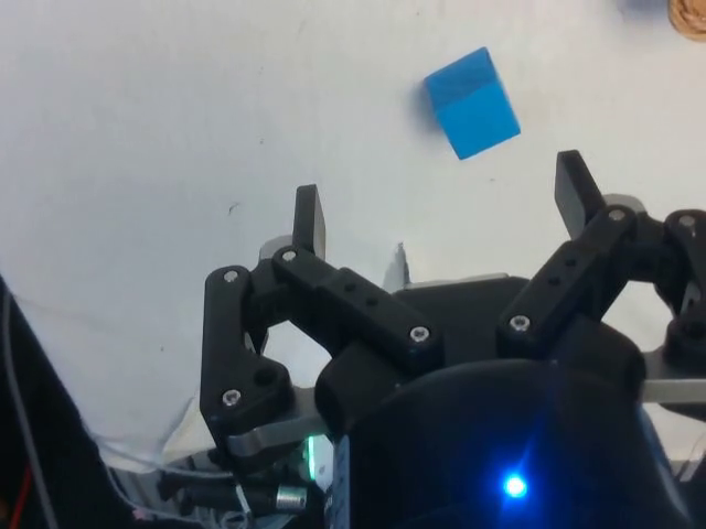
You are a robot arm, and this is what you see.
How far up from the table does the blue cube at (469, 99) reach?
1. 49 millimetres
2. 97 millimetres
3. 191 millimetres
1
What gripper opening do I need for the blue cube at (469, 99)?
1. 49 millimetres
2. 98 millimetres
1
